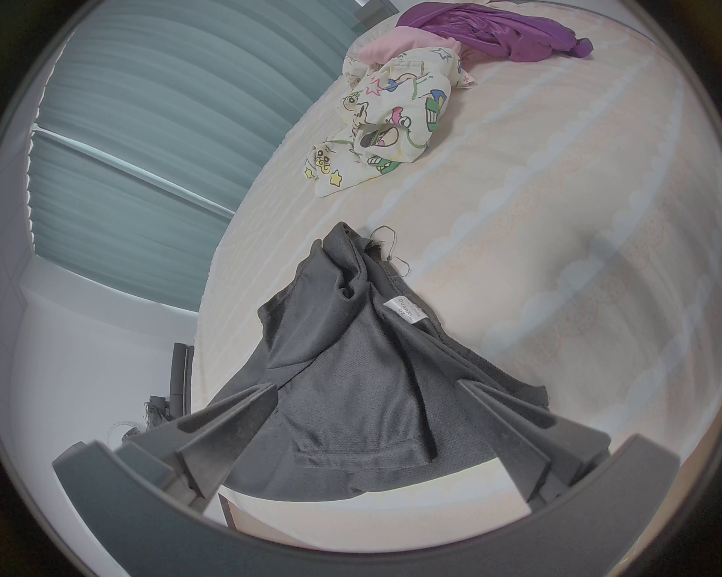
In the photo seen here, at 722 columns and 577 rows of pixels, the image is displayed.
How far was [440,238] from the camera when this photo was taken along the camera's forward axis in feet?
0.474

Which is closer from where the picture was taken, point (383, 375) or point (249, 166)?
point (383, 375)

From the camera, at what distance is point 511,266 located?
0.345ft

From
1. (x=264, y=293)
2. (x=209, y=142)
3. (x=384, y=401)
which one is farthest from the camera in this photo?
(x=209, y=142)

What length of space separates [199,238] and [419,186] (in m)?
2.051

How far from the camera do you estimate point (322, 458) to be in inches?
5.24

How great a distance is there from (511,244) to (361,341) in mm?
128

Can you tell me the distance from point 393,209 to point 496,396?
173 mm

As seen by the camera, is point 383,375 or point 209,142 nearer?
point 383,375

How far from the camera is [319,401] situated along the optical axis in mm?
159

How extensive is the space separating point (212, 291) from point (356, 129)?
1.005m

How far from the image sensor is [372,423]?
4.80 inches

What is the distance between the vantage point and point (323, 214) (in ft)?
0.886

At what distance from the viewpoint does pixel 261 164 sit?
1219mm

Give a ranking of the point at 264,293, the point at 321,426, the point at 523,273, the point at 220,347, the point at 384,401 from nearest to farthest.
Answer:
1. the point at 523,273
2. the point at 384,401
3. the point at 321,426
4. the point at 264,293
5. the point at 220,347

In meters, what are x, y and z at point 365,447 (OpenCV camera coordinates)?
(0.003, 0.115, 0.117)

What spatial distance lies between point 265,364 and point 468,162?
0.323 meters

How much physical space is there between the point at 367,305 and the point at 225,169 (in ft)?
5.513

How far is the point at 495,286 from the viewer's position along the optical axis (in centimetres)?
11.0

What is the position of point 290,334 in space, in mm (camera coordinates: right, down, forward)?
(-84, 55, 222)

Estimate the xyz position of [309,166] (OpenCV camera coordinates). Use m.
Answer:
(-0.086, -0.205, 0.292)

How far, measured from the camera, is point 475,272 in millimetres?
121

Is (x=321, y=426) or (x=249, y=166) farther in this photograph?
(x=249, y=166)
